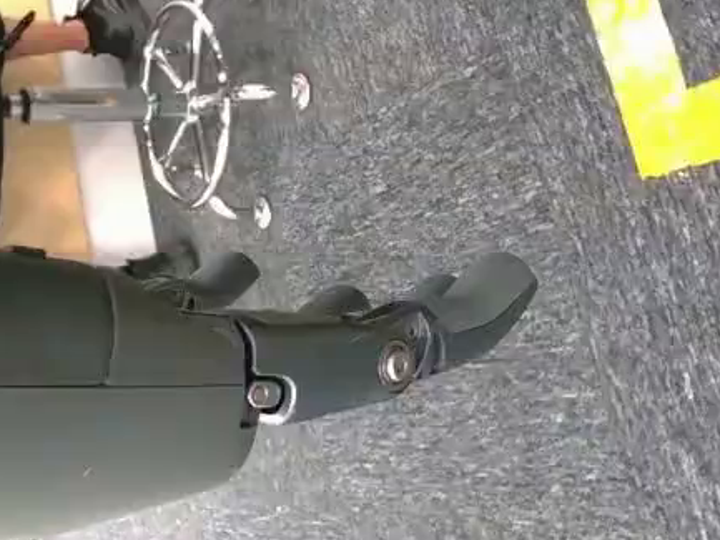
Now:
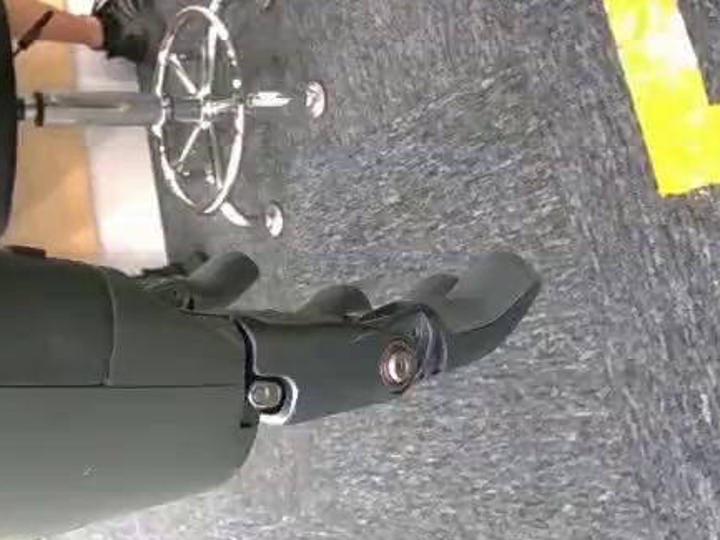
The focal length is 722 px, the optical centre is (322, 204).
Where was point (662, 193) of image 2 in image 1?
[642, 176]
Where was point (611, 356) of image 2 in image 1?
[595, 337]
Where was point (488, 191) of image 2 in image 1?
[472, 179]
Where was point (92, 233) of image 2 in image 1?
[81, 230]
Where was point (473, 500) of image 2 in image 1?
[463, 484]
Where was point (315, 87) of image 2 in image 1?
[300, 79]
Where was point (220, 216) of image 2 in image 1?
[208, 210]
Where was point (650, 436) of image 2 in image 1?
[635, 415]
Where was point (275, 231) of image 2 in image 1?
[263, 224]
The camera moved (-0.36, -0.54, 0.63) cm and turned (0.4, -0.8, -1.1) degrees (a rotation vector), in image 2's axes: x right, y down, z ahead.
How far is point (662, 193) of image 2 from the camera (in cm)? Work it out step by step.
In image 1: (642, 176)
Lens distortion: small
With the camera's turn undone = (642, 176) rotated by (-0.4, 0.8, 1.1) degrees = (654, 187)
Shift in x = 654 − 662 = -8 px, too small to triangulate
Estimated depth ≈ 57.2 cm
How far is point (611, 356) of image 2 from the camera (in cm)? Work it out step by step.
In image 1: (595, 337)
Lens distortion: small
With the camera's turn undone = (595, 337) rotated by (-0.4, 0.8, 1.1) degrees = (604, 348)
Shift in y = 348 − 356 = -8 px, too small to triangulate
Estimated depth ≈ 62.5 cm
